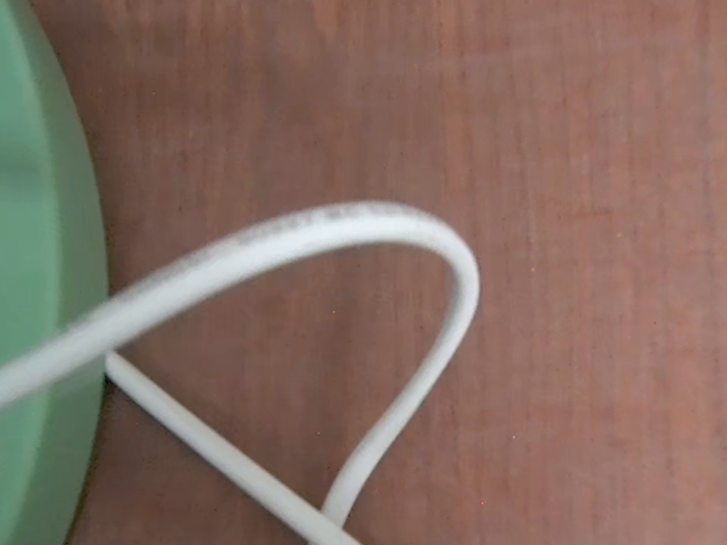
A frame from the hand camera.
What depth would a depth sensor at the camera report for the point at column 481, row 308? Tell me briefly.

Around 146 millimeters.

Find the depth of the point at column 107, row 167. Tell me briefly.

Roughly 153 millimeters from the viewpoint.

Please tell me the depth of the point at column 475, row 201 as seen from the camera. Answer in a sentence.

I'd say 151 millimeters.

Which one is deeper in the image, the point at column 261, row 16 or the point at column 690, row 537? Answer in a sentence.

My answer is the point at column 261, row 16.

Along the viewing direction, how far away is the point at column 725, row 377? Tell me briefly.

Roughly 142 millimeters from the viewpoint.

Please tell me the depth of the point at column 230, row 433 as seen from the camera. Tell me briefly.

Estimated at 139 millimeters.

